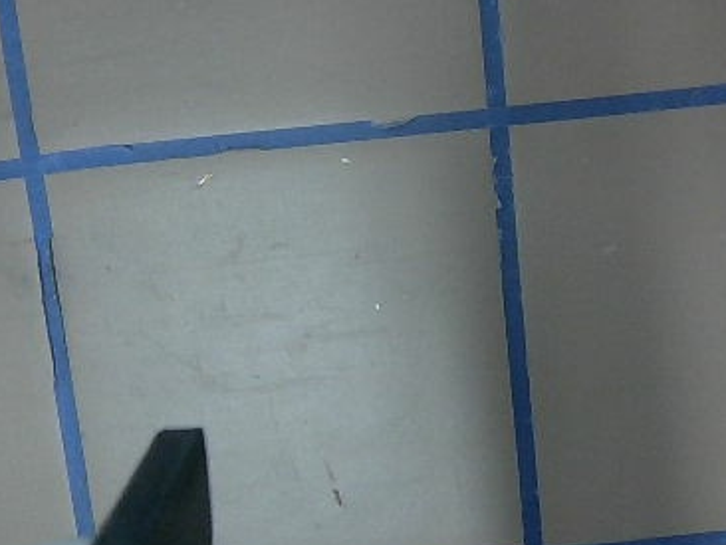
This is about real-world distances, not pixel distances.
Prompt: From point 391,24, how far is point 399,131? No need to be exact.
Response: 54 mm

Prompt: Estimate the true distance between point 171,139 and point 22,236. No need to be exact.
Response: 93 mm

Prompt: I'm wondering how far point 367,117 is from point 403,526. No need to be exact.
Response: 220 mm

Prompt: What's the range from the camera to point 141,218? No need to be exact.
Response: 485 mm

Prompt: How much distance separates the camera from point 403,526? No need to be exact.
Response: 508 mm

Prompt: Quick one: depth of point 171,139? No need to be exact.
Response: 476 mm

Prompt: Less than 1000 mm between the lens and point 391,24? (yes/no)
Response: yes

